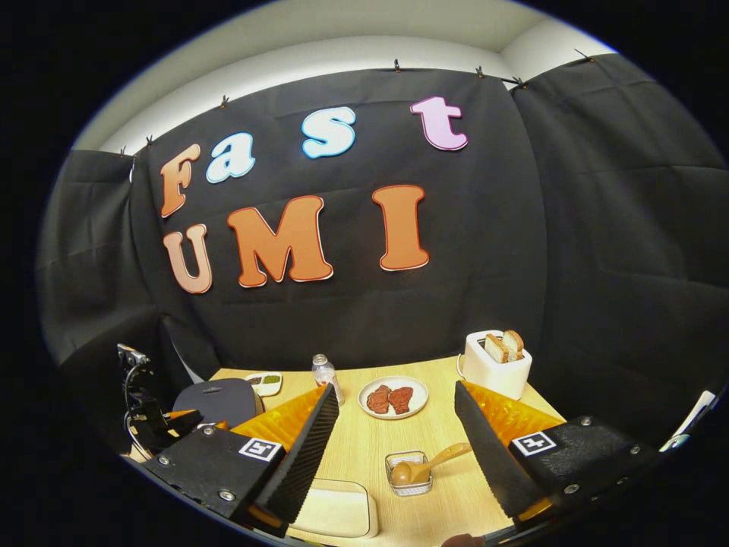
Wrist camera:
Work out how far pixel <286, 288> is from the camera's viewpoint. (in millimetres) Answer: 814
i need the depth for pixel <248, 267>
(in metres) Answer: 0.801
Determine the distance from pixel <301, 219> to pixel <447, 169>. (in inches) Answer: 20.4
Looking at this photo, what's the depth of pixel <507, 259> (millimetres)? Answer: 758
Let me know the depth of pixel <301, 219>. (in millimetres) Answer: 758
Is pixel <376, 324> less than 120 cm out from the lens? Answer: Yes.
